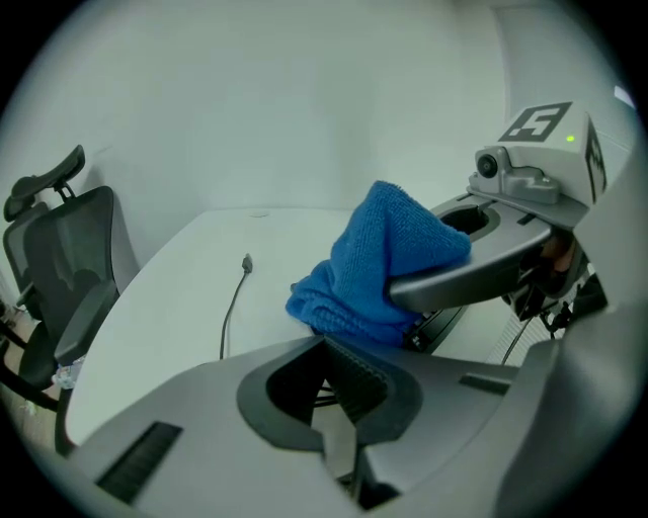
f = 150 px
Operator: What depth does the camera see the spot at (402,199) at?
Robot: ~2.4 in
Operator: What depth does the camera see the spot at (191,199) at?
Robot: ~15.7 in
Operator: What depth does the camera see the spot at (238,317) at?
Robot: ~5.5 in
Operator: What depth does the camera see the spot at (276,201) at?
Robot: ~20.0 in
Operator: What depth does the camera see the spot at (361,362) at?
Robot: ~2.6 in
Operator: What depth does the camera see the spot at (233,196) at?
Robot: ~17.7 in
